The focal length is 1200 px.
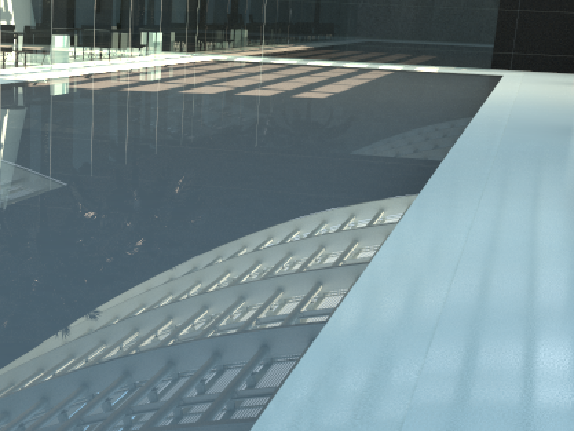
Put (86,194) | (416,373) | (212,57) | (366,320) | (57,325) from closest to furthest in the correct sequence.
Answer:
(416,373)
(57,325)
(366,320)
(86,194)
(212,57)

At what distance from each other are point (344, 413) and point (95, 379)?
109 centimetres

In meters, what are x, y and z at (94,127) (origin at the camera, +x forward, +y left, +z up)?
(15.78, 2.49, 1.13)

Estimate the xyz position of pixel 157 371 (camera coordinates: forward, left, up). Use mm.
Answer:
(5259, 566, -675)

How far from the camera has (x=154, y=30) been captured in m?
35.6

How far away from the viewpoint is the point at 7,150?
12.8 m

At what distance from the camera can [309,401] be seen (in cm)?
495

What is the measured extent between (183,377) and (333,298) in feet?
6.22

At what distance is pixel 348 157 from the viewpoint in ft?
45.8

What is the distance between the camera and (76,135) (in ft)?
48.2

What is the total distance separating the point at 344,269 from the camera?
7757mm

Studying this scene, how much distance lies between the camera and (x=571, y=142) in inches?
659

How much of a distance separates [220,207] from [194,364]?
181 inches

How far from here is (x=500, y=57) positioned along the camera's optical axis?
3975 centimetres

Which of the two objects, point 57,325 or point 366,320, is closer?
point 57,325

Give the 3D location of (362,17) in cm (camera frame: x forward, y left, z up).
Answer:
(3905, -223, 592)

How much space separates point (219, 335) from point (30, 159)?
22.4ft

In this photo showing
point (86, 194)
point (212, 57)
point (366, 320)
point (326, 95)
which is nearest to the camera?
point (366, 320)

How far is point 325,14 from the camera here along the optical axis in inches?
1546

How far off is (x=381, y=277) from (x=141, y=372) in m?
2.63

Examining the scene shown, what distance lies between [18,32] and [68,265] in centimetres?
1960

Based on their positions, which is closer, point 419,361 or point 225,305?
point 419,361

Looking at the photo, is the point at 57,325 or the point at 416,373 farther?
the point at 57,325
